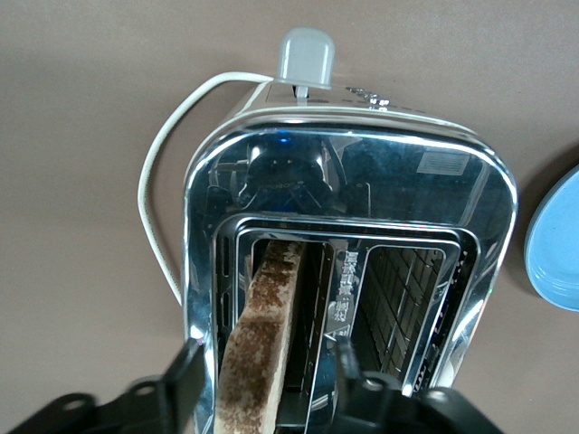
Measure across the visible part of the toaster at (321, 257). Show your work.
Real size: about 14.8 cm
Opposite edges: (183, 254), (502, 261)
Size in pixels = sqrt((502 - 183)^2 + (261 - 254)^2) = 319 px
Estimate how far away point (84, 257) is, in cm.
36.0
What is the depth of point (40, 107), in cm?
29.5
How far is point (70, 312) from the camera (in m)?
0.390
